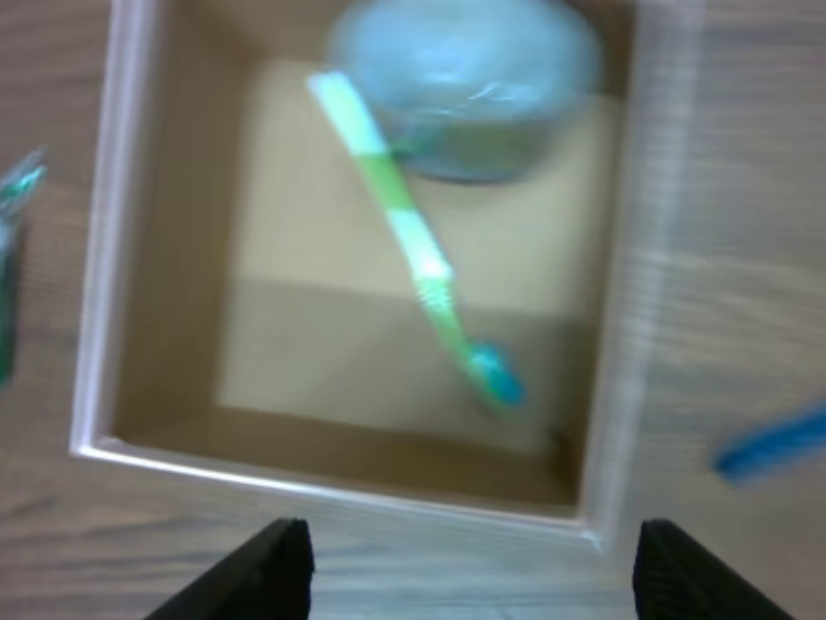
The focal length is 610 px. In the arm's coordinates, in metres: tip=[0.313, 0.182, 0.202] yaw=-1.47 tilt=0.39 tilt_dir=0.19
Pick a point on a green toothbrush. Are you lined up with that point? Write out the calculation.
Green toothbrush: at (481, 363)
Spot straight below the gripper: (479, 388)
Gap right in the image ≈ 0.001 m
Gap up in the image ≈ 0.012 m
Image right, in the arm's axes = (cos(yaw), sin(yaw)) = (cos(-1.47), sin(-1.47)) = (0.101, -0.995)
Image up, in the arm's axes = (-sin(yaw), cos(yaw)) = (0.995, 0.101)
Move = gap right * image right + gap up * image up = 0.001 * (0.101, -0.995) + 0.012 * (0.995, 0.101) = (0.012, 0.000) m
Goal = tip + move = (0.313, 0.182) + (0.012, 0.000) = (0.325, 0.182) m
Length of the move = sqrt(0.012^2 + 0.000^2) = 0.012 m
Lined up (within 0.02 m)? 0.012 < 0.02, so yes
